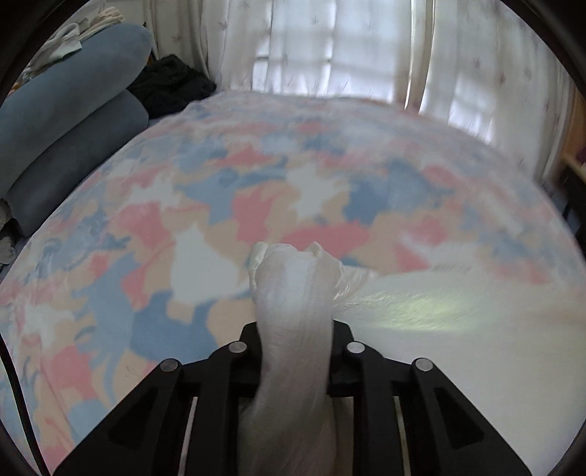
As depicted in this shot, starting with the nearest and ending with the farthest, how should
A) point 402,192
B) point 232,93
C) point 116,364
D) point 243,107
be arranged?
point 116,364 → point 402,192 → point 243,107 → point 232,93

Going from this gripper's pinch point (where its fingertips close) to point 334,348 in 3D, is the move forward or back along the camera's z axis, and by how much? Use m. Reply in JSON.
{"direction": "back", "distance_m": 0.049}

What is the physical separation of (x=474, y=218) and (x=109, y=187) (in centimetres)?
69.5

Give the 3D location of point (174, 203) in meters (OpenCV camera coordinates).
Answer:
(-0.180, -0.069, 0.307)

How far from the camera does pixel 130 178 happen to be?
1.165ft

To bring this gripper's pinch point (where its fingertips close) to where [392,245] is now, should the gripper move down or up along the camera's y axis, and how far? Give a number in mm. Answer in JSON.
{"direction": "up", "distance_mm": 38}

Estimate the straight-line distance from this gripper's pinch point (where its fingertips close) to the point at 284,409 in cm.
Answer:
6.8

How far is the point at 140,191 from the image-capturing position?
1.075ft

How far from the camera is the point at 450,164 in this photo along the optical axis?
41.5 centimetres

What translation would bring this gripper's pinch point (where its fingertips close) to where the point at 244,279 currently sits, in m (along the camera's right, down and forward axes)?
(-0.048, -0.004, 0.095)

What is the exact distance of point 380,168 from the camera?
36.7 cm

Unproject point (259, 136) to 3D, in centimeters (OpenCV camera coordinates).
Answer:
(-7.2, -24.8, 45.1)

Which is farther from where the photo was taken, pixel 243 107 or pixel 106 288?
pixel 243 107

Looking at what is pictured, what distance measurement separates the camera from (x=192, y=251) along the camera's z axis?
24.9 centimetres

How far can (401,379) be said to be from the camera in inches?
2.48

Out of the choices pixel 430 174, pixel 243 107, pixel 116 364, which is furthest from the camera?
pixel 243 107

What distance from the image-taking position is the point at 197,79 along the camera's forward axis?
0.774 m

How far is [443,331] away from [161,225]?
36.2cm

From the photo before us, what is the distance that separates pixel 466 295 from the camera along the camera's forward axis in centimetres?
19.4

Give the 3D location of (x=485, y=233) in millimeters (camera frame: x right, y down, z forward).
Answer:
(323, -26, 274)

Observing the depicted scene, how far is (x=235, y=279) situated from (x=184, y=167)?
27.9 centimetres

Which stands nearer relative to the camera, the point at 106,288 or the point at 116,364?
the point at 116,364

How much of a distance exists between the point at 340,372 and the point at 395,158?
0.446 metres

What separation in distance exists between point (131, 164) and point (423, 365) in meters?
0.574

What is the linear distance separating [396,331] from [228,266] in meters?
0.179

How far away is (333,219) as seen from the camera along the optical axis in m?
0.280

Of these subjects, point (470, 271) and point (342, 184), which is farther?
point (342, 184)
